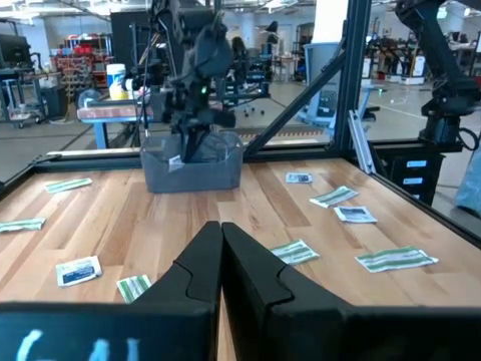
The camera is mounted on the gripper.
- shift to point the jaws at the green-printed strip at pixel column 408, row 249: 27 centimetres to the right / 17 centimetres down
